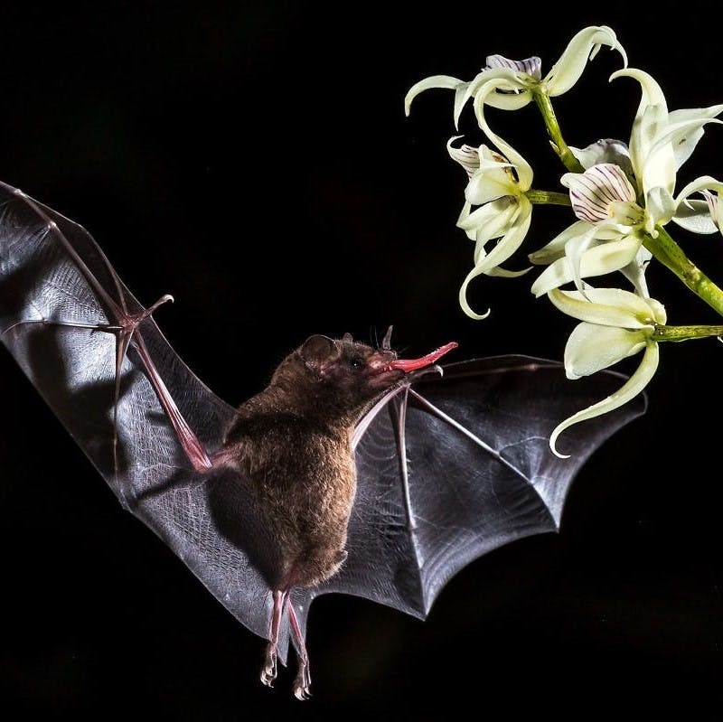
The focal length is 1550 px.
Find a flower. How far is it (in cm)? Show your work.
Position in the image: (521, 74)
Opposite edges: (406, 108), (621, 47)
Span in pixels = sqrt((621 - 406)^2 + (108 - 47)^2) = 223 px
True span ≈ 5.2 cm
Depth = focal length * true span / span in pixels = 1550 * 5.2 / 223 = 36.1 cm
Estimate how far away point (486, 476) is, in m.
0.471
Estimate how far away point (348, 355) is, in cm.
40.9
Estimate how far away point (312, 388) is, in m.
0.411
